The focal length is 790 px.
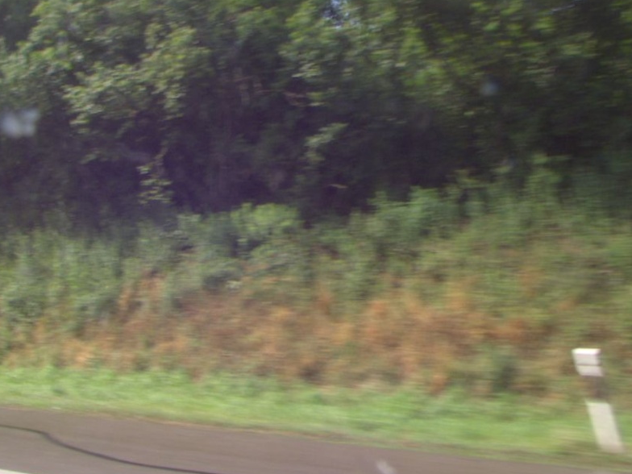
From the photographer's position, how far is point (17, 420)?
8.72m

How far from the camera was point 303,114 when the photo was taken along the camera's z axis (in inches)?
754

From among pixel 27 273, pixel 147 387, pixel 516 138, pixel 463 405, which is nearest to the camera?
pixel 463 405

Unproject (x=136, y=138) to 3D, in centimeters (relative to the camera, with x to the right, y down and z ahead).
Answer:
(-459, -244, 1999)

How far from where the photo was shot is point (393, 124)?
16.4 metres

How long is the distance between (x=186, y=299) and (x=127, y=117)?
443 centimetres

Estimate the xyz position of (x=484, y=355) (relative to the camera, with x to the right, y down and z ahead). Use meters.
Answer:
(2.24, 1.55, 10.98)

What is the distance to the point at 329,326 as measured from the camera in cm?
1255

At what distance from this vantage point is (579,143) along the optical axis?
1583 cm

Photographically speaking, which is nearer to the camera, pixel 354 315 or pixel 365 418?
pixel 365 418

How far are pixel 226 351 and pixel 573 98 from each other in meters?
7.95

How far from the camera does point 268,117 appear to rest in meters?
19.0

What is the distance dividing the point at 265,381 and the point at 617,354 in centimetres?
469

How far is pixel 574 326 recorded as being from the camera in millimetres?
11047

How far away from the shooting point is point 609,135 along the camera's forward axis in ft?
48.7

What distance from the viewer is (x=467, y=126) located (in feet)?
62.1

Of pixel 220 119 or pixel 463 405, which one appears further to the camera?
pixel 220 119

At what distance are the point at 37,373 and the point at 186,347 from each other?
2.67m

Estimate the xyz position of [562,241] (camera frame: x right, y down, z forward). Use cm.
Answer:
(381, 9, 1305)

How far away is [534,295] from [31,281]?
10.4m

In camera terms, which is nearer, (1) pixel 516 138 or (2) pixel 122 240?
(1) pixel 516 138

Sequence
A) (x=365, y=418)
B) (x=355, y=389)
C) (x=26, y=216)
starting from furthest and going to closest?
(x=26, y=216)
(x=355, y=389)
(x=365, y=418)

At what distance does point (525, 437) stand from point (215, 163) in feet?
37.4
